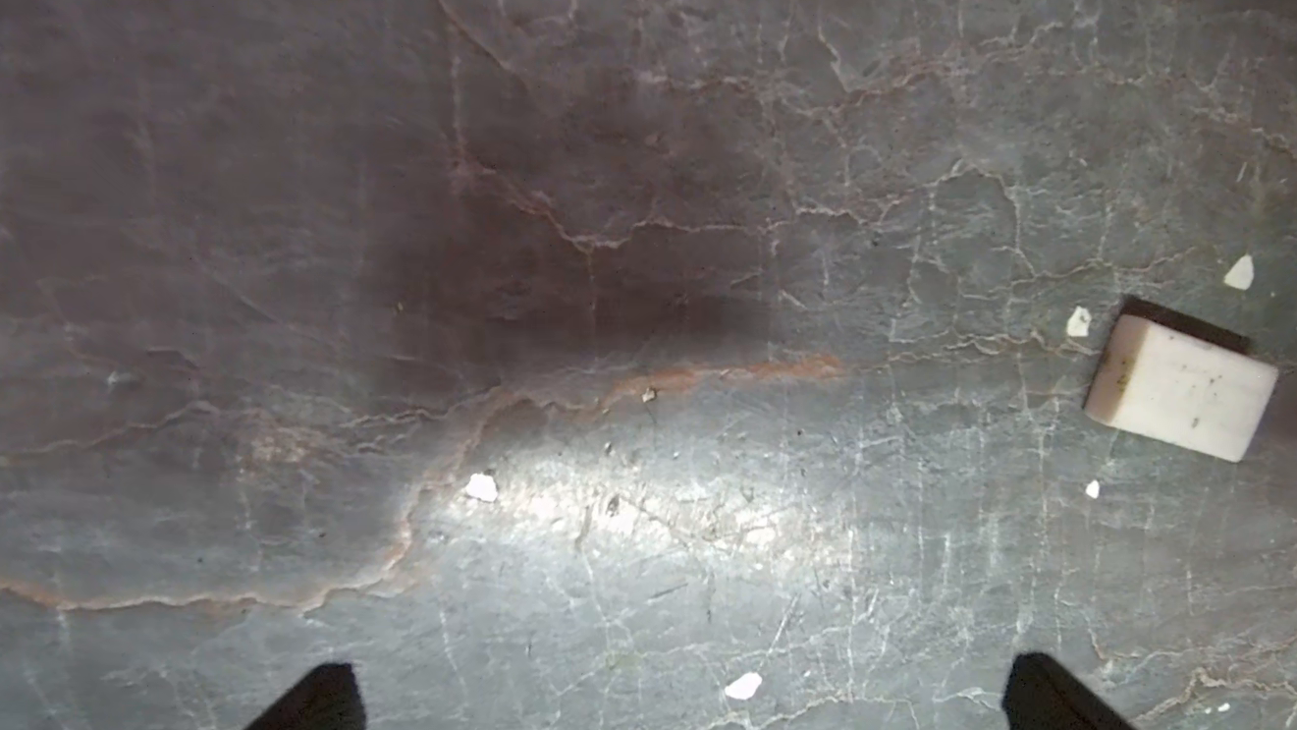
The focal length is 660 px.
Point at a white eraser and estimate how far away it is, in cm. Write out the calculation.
Location: (1183, 392)
Edge pixels: (1163, 439), (1200, 340)
Span in pixels = √((1200 − 1163)² + (439 − 340)²) = 106 px
Real span ≈ 2.4 cm
Depth = focal length × real span ÷ span in pixels = 660 × 2.4 ÷ 106 = 14.9 cm
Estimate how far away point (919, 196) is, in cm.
14.5
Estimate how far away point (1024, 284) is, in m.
0.155
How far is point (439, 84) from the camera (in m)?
0.120
